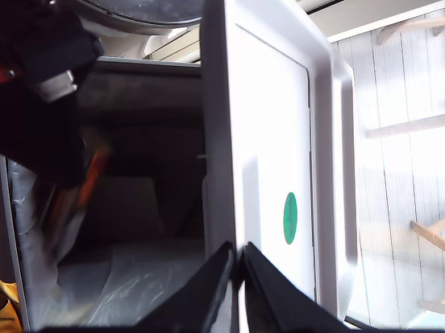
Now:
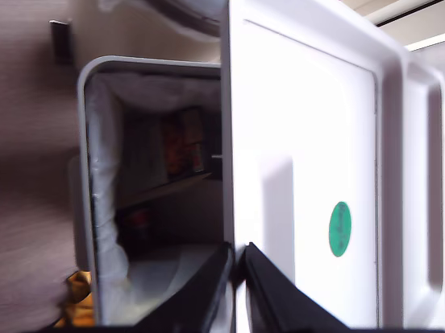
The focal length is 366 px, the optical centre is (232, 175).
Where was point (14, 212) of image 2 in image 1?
out of view
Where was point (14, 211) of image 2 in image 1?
out of view
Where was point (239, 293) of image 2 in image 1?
moved
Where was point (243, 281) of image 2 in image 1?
moved
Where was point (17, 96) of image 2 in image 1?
out of view
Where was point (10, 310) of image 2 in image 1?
out of view
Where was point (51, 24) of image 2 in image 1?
out of view
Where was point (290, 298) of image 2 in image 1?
on the gripper
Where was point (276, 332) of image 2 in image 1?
on the gripper
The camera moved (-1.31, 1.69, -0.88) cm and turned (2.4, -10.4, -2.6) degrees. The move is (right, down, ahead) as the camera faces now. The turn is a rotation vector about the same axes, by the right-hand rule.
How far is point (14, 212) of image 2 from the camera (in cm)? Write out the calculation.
In image 1: out of view, so can't triangulate
Estimated depth ≈ 85.3 cm
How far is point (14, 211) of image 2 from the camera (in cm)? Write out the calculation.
In image 1: out of view, so can't triangulate
Estimated depth ≈ 85.2 cm
